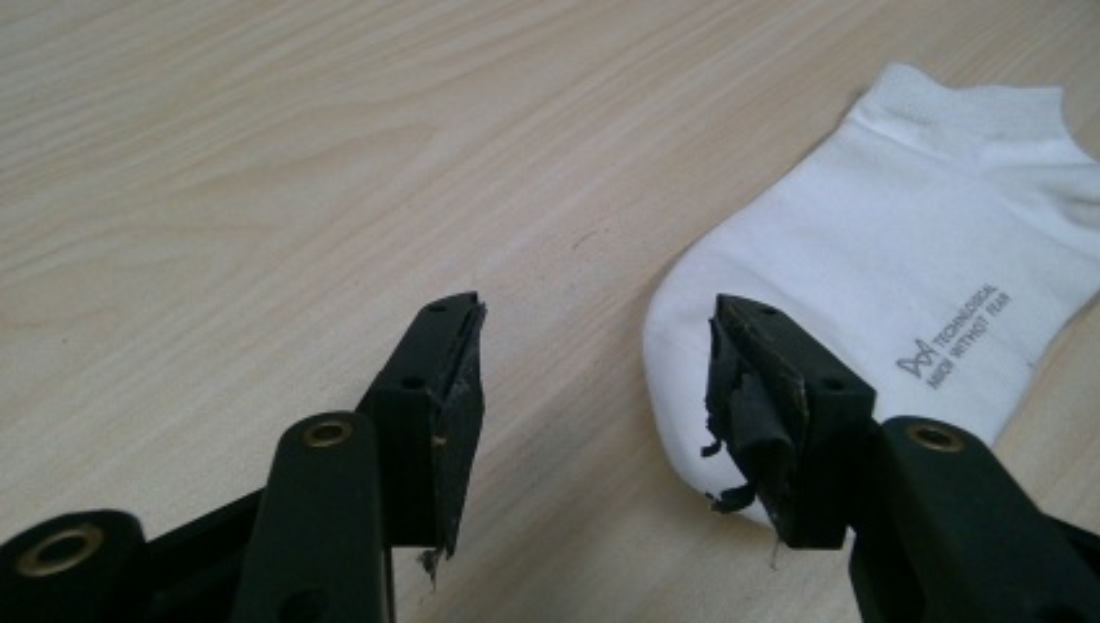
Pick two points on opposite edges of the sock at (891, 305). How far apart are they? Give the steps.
True span ≈ 8.6 cm
Edges: (777, 182), (1002, 426)
Span in pixels = sqrt((1002 - 777)^2 + (426 - 182)^2) = 332 px
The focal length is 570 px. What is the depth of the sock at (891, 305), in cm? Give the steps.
Depth = focal length * true span / span in pixels = 570 * 8.6 / 332 = 14.8 cm
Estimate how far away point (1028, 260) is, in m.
0.165
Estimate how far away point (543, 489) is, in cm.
12.4
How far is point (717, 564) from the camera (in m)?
0.119
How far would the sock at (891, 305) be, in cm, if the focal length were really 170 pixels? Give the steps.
Depth = focal length * true span / span in pixels = 170 * 8.6 / 332 = 4.4 cm
